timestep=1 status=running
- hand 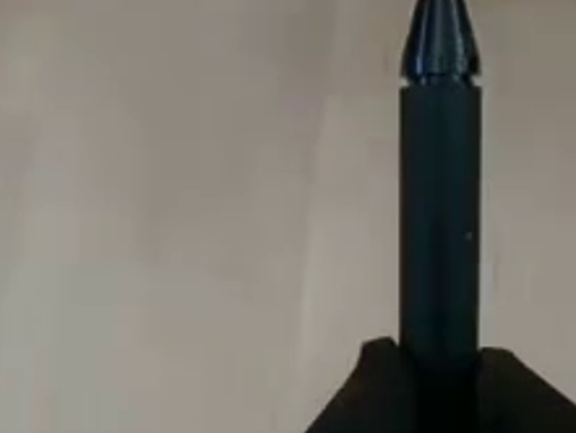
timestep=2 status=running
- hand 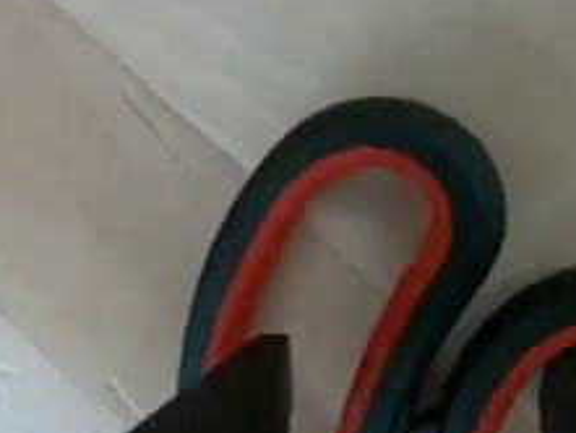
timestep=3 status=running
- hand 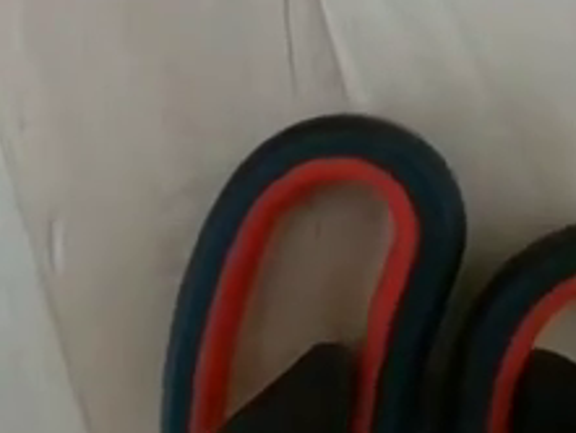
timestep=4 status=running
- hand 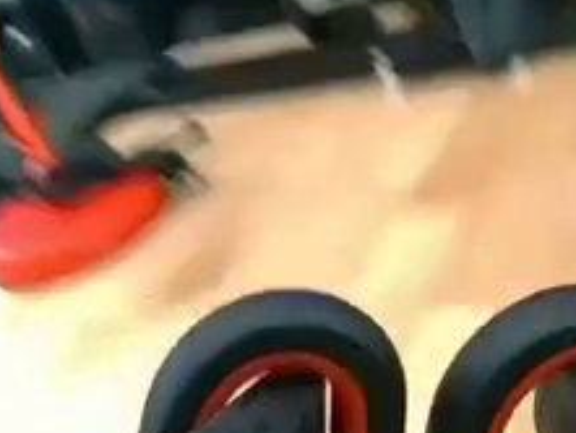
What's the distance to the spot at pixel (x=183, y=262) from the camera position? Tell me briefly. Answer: Depth: 55.9 cm.
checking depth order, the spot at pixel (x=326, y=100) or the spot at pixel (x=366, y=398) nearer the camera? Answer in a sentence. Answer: The spot at pixel (x=366, y=398) is nearer the lens.
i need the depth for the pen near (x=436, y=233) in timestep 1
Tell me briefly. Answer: Depth: 9.2 cm.
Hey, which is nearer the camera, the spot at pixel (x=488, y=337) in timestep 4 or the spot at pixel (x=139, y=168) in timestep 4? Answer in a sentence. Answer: The spot at pixel (x=488, y=337) in timestep 4 is closer to the camera.
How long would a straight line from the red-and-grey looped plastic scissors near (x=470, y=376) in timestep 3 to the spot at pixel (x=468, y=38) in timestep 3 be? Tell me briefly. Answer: About 3.4 cm.
